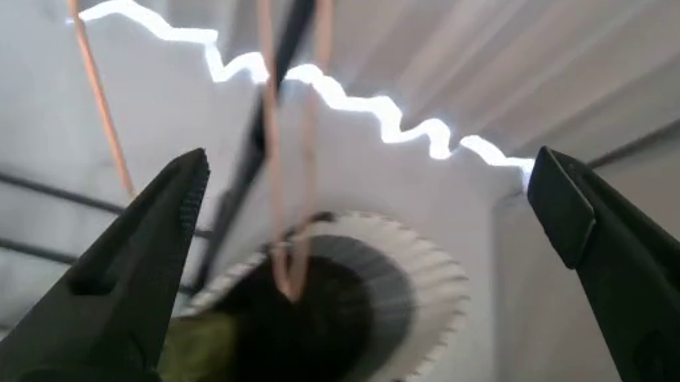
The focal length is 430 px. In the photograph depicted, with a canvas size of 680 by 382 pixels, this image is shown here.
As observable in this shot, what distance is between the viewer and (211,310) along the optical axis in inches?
27.31

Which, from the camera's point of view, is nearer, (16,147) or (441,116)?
(16,147)

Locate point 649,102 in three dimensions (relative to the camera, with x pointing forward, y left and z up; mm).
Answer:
(1181, -863, 247)

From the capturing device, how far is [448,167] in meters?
1.521

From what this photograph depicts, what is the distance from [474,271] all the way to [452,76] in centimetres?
63.3

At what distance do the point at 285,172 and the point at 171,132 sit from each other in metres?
0.339

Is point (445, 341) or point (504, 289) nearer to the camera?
point (445, 341)

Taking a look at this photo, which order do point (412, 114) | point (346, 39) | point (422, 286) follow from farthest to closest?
point (412, 114) > point (346, 39) > point (422, 286)

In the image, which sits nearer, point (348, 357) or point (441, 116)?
point (348, 357)

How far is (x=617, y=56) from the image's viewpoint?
106.6cm

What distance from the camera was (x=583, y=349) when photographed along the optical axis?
1.145 metres

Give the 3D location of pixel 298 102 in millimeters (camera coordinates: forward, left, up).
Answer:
(1381, 131, 287)

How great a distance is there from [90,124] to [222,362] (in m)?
0.770

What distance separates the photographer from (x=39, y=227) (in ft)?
3.333

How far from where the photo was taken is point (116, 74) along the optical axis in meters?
1.197

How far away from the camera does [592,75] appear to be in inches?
45.01

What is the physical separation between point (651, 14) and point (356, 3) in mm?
680

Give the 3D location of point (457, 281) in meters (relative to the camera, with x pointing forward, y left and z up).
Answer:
(0.863, -0.233, -0.177)

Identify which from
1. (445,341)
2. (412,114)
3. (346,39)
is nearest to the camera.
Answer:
(445,341)

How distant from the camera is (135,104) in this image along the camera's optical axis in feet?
3.902

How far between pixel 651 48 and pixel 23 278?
1.571 metres

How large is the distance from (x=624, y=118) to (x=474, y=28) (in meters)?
0.571

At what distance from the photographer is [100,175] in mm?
1100
